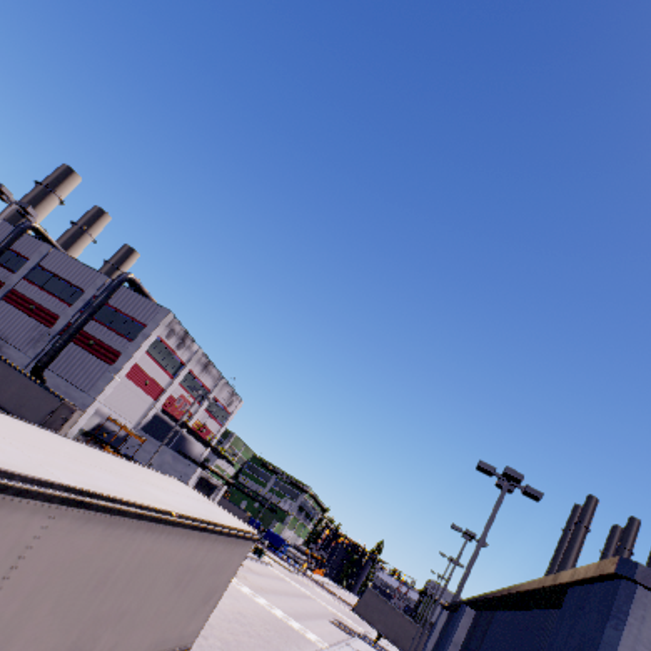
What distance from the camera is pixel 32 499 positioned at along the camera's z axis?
19.9ft

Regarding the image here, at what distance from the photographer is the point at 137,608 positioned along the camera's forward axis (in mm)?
9395

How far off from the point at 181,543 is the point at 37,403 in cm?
3520

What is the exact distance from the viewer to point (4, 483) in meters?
5.62

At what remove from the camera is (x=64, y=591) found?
7347 mm

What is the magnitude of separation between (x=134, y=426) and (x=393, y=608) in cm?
3134

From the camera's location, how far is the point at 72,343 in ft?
170

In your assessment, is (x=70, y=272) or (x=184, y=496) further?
(x=70, y=272)

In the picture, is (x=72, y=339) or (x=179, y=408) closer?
(x=72, y=339)

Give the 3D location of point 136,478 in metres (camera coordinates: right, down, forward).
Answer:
(-3.45, 2.85, 10.32)

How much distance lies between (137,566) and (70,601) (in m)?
1.27

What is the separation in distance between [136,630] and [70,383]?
44087 mm

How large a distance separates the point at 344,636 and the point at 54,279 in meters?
43.8

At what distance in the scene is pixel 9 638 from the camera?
6805 mm

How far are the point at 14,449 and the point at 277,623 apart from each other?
103ft

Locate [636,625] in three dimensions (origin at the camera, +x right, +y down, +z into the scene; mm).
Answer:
(1274, 1223, 2074)

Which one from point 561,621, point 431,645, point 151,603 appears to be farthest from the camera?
point 431,645

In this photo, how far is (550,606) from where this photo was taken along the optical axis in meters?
3.98

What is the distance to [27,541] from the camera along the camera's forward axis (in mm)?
6318

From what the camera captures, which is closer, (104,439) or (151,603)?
(151,603)

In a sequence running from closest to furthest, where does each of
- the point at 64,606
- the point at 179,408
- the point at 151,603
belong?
1. the point at 64,606
2. the point at 151,603
3. the point at 179,408

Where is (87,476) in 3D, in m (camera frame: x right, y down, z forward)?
(-3.27, 2.11, 7.82)

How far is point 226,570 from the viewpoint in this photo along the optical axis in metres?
12.4
